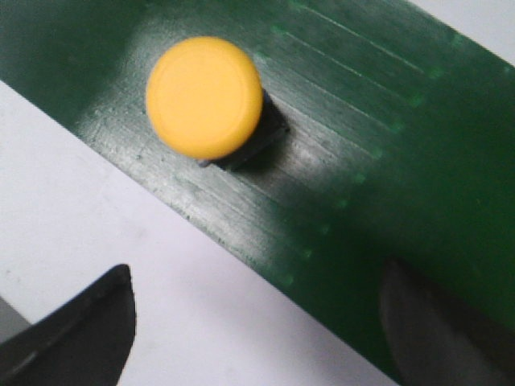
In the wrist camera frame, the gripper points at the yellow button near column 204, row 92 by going up.
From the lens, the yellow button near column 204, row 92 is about 10cm away.
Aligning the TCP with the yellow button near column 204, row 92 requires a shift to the left.
